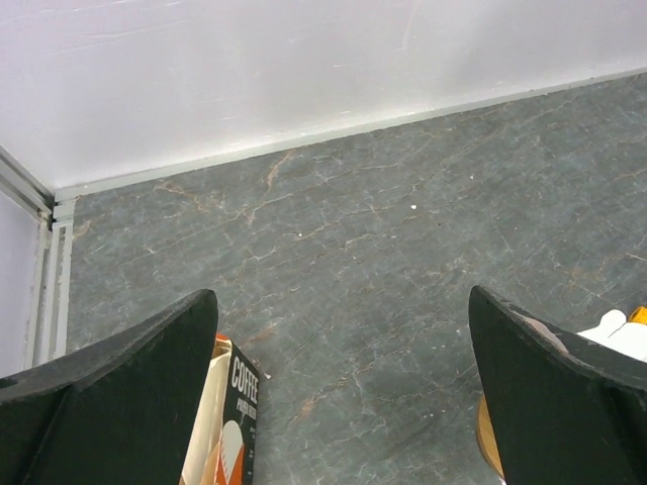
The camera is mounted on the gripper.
Operator: How far away does the spot at column 644, row 234 sit from the point where this was shot in mm? Answer in JSON.
Robot: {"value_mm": 541}
Operator: How far away does the spot at column 363, row 365 sit from the point where this was shot in mm? Answer in JSON.
Robot: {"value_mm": 493}
Operator: How far away does the spot at column 336, row 78 sit from the point where this was shot in mm? Answer in JSON.
Robot: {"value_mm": 608}
Operator: How far away does the spot at column 288, row 236 sit from the point where this was shot in mm? Answer in JSON.
Robot: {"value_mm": 584}
Operator: How far away does the spot at column 463, row 361 sit from the point where this was shot in mm? Answer in JSON.
Robot: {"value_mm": 484}
Operator: How far away does the spot at column 414, row 285 sit from the point where this was shot in mm? Answer in JSON.
Robot: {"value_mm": 535}
Operator: Work out how far the spot at column 463, row 361 is from the spot at column 414, row 285. (in mm) Answer in JSON.
Robot: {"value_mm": 105}
Operator: Find the distance between the spot at column 594, row 268 and the camera. (in mm) Answer in JSON.
Robot: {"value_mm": 525}
